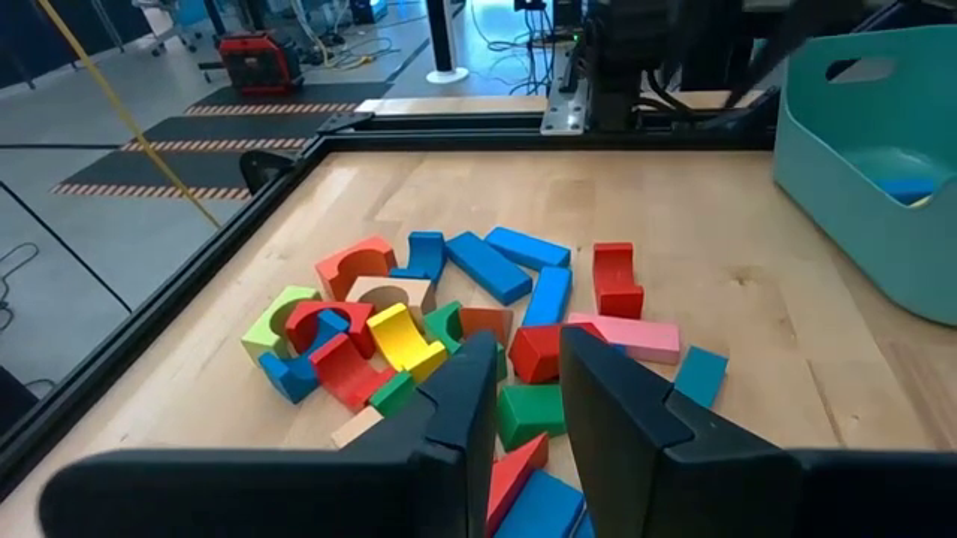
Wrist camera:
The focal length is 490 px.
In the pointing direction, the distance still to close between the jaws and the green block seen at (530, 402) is 15.2 cm.
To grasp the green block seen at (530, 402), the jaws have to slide right.
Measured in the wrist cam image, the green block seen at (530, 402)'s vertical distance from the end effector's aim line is 11.7 cm down.
